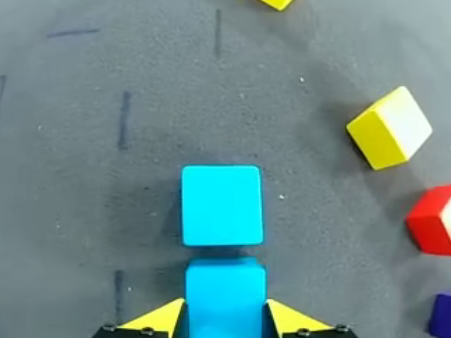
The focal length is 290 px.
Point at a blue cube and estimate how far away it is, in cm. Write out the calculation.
Position in the image: (226, 298)
Edge pixels: (187, 301), (265, 301)
Size in pixels = 265 - 187 = 78 px
Physical size ~ 2.9 cm
Distance from the camera = focal length * physical size / size in pixels = 290 * 2.9 / 78 = 10.8 cm
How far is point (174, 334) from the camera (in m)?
0.081
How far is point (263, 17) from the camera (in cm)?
15.4
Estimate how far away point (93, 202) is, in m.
0.132
